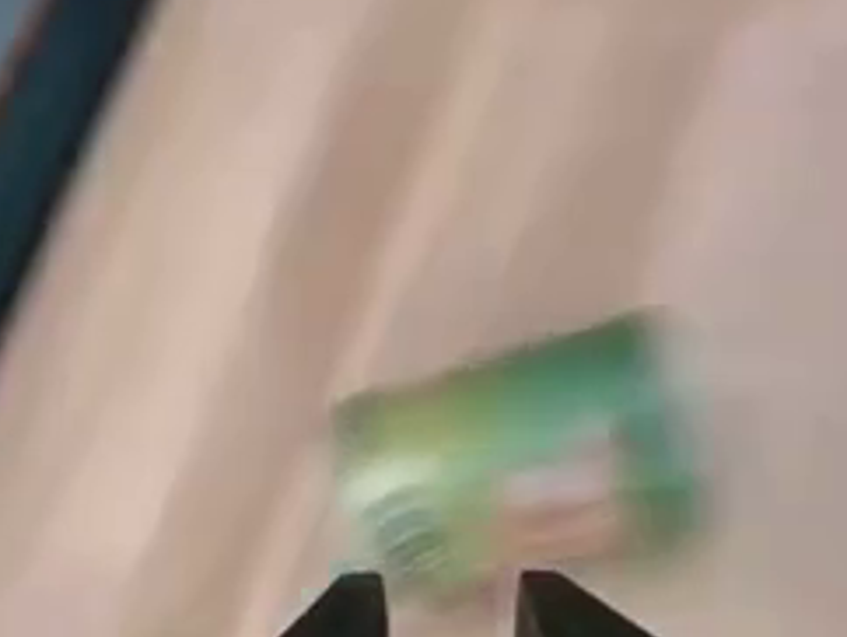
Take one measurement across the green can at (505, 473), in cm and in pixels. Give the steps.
Actual size ≈ 9.7 cm
Opposite edges: (348, 520), (680, 422)
Apparent size = √((680 − 348)² + (520 − 422)²) = 346 px
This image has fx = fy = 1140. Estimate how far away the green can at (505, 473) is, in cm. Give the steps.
Distance from the camera = focal length × actual size ÷ apparent size = 1140 × 9.7 ÷ 346 = 32.0 cm
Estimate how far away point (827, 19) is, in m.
0.394
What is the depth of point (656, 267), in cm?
38.9
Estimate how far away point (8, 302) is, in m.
0.472
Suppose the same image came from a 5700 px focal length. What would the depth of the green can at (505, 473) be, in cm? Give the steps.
Distance from the camera = focal length × actual size ÷ apparent size = 5700 × 9.7 ÷ 346 = 159.8 cm
